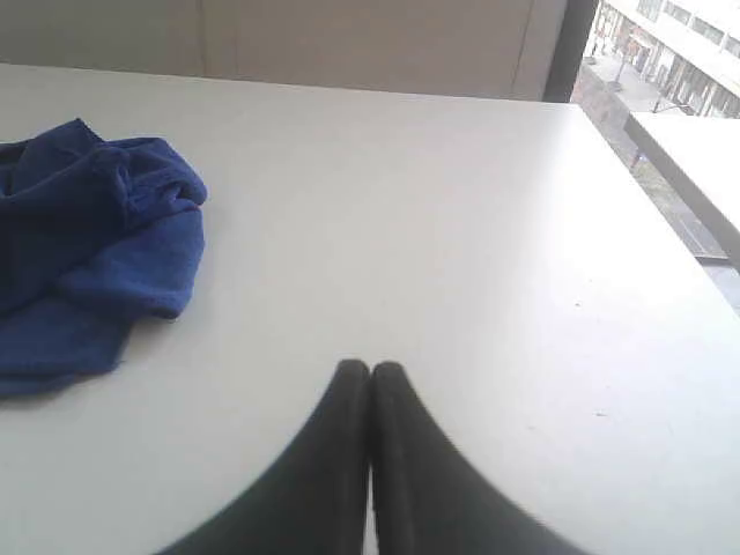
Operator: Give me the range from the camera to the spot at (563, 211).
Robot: Roughly 49.2cm from the viewpoint.
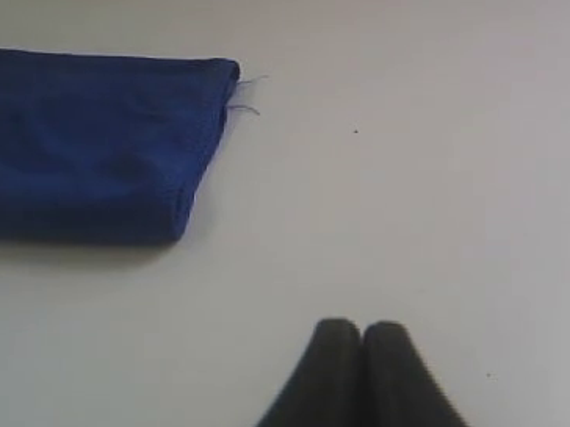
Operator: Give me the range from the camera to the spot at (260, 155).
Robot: Roughly 44.6cm from the viewpoint.
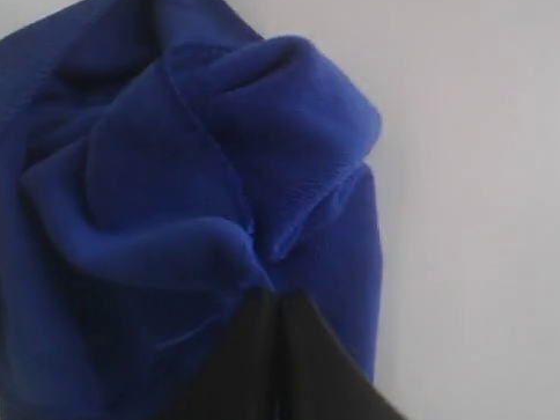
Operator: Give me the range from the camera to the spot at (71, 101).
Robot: Roughly 27.3cm from the viewpoint.
